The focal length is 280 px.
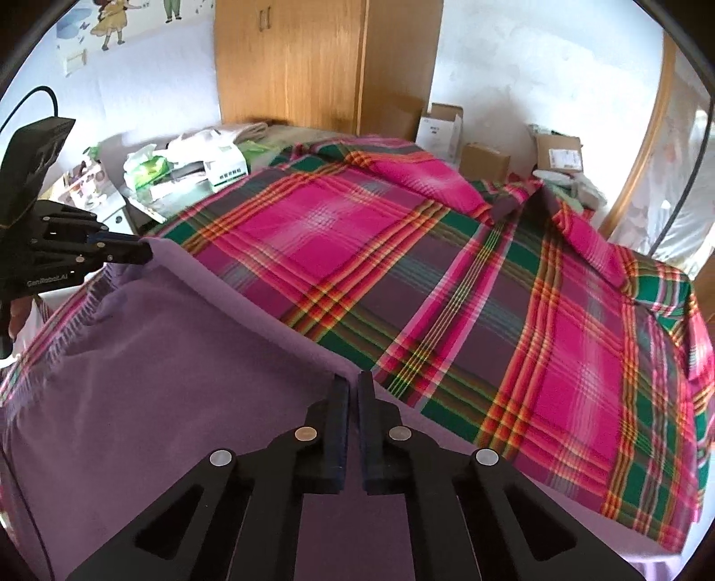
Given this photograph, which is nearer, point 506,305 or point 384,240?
point 506,305

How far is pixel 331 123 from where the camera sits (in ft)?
2.468

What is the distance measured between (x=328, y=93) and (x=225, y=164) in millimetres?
488

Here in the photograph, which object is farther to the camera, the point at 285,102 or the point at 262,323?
the point at 285,102

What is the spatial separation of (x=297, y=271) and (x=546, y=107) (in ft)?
3.960

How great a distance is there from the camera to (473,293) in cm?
20.0

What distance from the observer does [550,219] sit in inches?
9.40

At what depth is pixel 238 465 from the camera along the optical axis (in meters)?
0.064

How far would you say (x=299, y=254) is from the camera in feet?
0.707

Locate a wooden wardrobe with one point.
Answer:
(309, 62)

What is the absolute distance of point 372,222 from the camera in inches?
9.67

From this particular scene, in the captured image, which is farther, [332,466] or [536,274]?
[536,274]

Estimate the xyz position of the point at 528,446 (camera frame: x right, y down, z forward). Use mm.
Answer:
(106, 85, 130)

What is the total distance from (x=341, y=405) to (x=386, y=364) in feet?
0.240

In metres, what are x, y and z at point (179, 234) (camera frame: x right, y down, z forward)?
(-0.178, -0.074, 0.231)

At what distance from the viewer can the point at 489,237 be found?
0.819 feet

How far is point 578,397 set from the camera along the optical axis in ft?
0.485

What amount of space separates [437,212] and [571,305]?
167 mm
